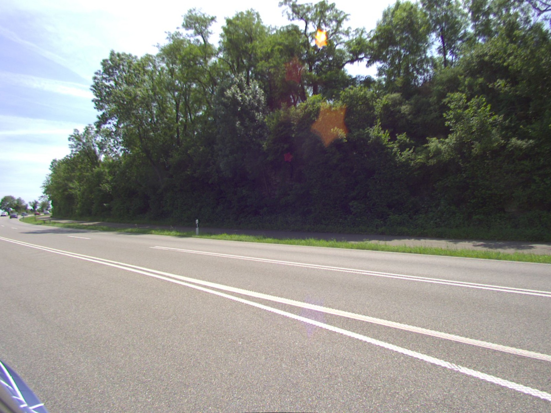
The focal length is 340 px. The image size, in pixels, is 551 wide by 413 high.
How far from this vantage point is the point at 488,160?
60.6ft

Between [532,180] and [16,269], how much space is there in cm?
2072

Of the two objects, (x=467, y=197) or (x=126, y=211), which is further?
(x=126, y=211)

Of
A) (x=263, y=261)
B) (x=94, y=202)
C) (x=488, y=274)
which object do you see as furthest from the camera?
(x=94, y=202)

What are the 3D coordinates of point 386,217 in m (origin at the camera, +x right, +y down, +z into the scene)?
(6.75, 0.65, 20.75)

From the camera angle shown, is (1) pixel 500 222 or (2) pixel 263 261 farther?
(1) pixel 500 222

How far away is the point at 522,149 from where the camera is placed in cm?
1635

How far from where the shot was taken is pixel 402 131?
23.0 m

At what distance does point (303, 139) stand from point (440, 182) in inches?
361

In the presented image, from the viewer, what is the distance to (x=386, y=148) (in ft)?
67.7

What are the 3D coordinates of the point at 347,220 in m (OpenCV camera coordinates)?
(4.71, 0.91, 22.43)

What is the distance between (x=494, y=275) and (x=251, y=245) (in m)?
9.94

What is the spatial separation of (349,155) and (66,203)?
7792cm

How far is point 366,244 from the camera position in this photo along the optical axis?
49.0 feet

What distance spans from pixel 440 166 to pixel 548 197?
6240 mm

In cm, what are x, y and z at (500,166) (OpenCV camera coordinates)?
(1116, -193, 1681)

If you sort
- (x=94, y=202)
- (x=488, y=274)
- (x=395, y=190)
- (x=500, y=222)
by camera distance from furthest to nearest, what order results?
(x=94, y=202) > (x=395, y=190) > (x=500, y=222) > (x=488, y=274)

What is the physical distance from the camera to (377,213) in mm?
21137

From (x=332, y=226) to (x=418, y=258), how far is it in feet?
40.1

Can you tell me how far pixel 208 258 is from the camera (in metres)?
11.2

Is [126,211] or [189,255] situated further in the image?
[126,211]

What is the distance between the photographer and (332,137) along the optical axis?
67.4 feet

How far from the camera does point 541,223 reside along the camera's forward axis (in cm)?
1535
